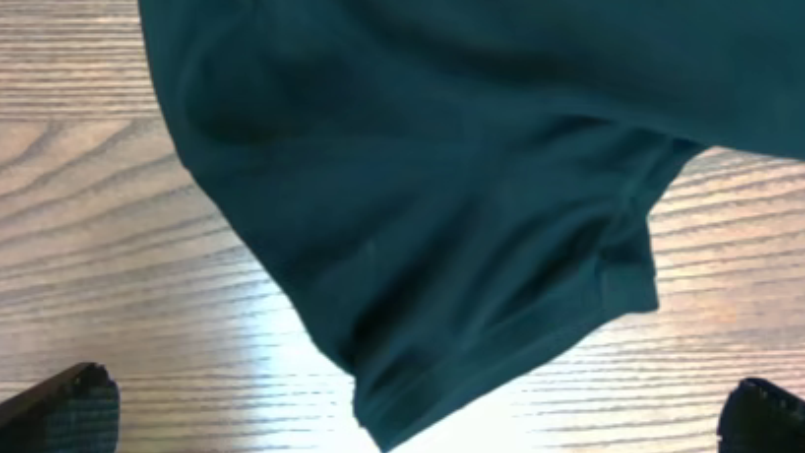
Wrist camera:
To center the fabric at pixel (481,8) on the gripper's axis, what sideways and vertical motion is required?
Right 2.2 centimetres and up 2.2 centimetres.
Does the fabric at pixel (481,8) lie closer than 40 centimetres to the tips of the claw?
Yep.
